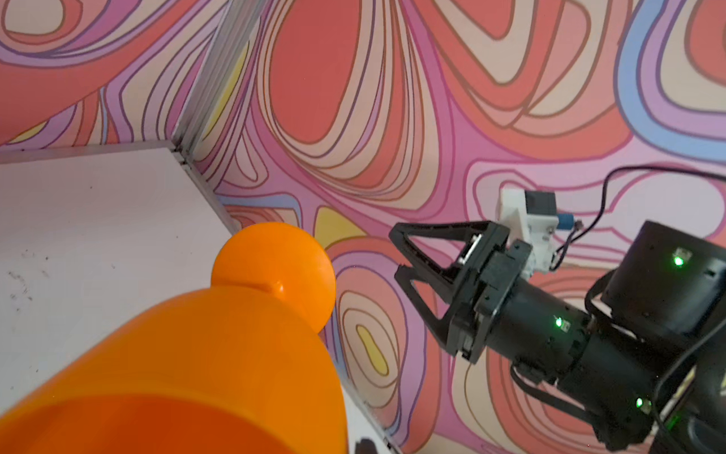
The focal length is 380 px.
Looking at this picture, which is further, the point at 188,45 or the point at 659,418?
the point at 188,45

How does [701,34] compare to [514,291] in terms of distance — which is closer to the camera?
[514,291]

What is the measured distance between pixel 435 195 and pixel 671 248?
1.032 feet

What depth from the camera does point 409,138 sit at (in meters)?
0.543

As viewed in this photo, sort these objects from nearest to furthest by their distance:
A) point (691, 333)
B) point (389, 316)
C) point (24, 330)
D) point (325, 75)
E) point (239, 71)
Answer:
1. point (691, 333)
2. point (24, 330)
3. point (325, 75)
4. point (389, 316)
5. point (239, 71)

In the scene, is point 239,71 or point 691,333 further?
point 239,71

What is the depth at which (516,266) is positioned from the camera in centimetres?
27.6

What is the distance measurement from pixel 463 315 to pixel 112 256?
471 mm

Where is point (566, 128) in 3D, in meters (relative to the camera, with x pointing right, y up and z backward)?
(0.230, 0.103, -0.454)

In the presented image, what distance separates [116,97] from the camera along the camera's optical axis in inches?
22.93

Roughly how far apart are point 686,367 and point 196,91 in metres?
0.737

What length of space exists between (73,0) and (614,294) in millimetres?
624

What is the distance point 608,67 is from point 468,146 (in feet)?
0.517

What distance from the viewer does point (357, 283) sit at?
2.099 ft

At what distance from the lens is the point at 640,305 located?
252 millimetres

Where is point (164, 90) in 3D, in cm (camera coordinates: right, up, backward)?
(-33.9, 21.7, -64.2)

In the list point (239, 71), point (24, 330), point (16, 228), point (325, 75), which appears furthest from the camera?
point (239, 71)

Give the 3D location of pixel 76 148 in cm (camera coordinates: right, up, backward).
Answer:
(-45.3, 11.5, -57.9)

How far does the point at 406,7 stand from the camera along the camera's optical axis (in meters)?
0.511

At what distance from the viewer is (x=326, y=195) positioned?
0.632m

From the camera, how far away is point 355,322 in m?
0.660

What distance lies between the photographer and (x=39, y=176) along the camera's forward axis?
1.638ft

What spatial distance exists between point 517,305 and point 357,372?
1.530 ft
